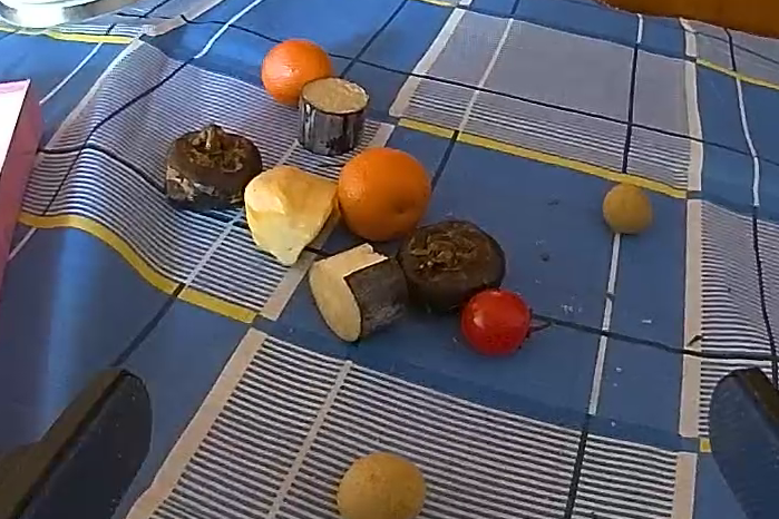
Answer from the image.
Someone behind the camera has a finger on the tan round fruit at pixel 379,491. Should I tell them to slide it right or left to reach the red tomato at pixel 496,319?
Answer: right
If the photo is flipped horizontally, on which side of the red tomato at pixel 496,319 would the cut chunk appear: left or right?
Answer: right
